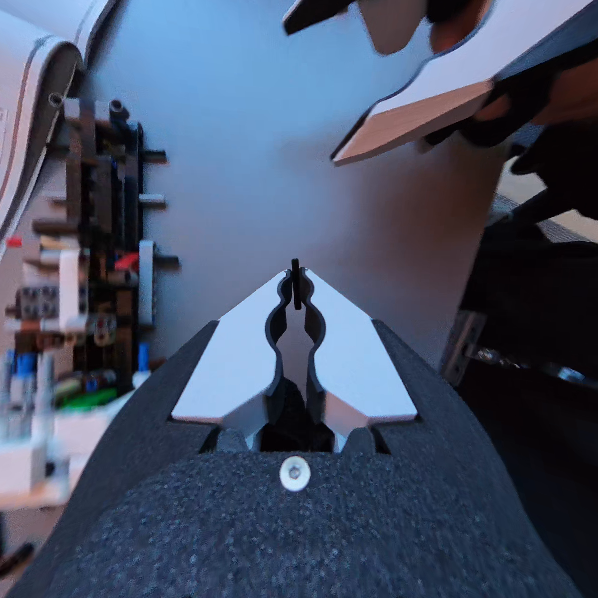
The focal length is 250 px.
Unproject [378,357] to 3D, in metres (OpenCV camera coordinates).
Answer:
(0.026, 0.019, 0.081)

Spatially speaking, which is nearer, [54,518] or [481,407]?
[54,518]

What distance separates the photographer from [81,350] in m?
0.145

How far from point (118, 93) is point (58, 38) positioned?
0.108 ft

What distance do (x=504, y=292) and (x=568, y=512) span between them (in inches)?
5.98

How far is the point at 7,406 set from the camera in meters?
0.100

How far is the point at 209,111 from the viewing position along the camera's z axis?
0.180 m

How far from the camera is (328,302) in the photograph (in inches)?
4.22

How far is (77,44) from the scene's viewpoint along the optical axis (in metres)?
0.162

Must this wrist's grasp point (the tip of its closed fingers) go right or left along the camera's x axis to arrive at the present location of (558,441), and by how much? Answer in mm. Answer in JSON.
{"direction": "right", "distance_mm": 181}

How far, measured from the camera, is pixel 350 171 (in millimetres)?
192

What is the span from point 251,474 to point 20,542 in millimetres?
220

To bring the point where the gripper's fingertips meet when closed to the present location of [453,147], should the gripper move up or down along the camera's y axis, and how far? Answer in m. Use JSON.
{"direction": "up", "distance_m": 0.109}

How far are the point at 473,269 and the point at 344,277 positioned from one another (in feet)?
0.445

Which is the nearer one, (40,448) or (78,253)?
(40,448)

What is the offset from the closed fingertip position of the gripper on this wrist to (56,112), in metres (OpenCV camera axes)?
(-0.154, -0.104, 0.006)

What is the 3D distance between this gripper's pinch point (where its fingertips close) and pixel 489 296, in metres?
0.180

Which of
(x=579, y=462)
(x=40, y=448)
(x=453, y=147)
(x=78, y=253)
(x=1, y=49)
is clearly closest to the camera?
(x=40, y=448)

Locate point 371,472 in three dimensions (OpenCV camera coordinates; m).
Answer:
(0.014, 0.034, 0.050)

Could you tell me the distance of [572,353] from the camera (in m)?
0.176

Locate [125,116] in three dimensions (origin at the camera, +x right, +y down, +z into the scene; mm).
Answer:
(-107, -112, 155)

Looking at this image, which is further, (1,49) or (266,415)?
(1,49)

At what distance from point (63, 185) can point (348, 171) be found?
0.195m

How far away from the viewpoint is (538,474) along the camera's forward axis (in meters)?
0.176

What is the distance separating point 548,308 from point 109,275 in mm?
298

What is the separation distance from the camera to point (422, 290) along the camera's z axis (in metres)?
0.196

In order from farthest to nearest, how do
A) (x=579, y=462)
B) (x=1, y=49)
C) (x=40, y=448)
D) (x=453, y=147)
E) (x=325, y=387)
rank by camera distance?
(x=453, y=147), (x=579, y=462), (x=1, y=49), (x=40, y=448), (x=325, y=387)
